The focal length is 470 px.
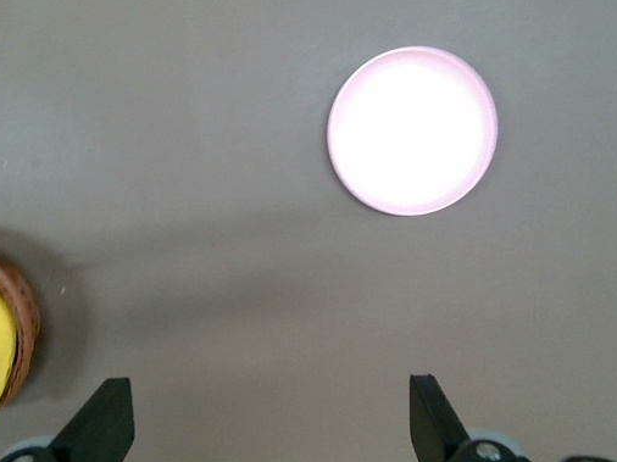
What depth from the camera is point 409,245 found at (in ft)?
1.990

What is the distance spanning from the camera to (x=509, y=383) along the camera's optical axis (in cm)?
64.0

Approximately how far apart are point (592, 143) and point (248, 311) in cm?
48.3

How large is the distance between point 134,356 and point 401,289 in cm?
36.9

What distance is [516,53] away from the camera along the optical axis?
56.0cm

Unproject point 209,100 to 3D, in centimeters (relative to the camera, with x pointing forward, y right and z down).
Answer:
(57.6, -12.3, -16.1)

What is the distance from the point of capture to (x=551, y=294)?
616 mm

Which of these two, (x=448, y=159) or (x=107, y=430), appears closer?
(x=107, y=430)

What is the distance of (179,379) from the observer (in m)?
0.646

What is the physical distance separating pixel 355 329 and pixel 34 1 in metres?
0.574

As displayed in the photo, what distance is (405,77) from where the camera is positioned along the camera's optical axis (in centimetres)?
56.0

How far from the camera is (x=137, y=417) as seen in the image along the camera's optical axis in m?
0.657

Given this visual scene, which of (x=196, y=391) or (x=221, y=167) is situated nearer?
(x=221, y=167)

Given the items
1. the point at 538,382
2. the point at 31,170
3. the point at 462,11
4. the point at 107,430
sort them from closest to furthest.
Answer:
1. the point at 107,430
2. the point at 462,11
3. the point at 31,170
4. the point at 538,382

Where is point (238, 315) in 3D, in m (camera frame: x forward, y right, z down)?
(0.627, -0.093, 0.111)

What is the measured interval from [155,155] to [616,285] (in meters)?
0.614

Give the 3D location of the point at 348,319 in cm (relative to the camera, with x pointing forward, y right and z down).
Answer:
(62.6, 5.2, 11.7)

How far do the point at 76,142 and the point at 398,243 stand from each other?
42.8cm

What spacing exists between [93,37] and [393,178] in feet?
1.336

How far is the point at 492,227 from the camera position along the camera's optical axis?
60.0 cm

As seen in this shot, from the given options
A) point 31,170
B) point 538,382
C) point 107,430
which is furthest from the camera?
point 538,382

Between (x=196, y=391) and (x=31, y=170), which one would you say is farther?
(x=196, y=391)

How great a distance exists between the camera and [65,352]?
640 mm
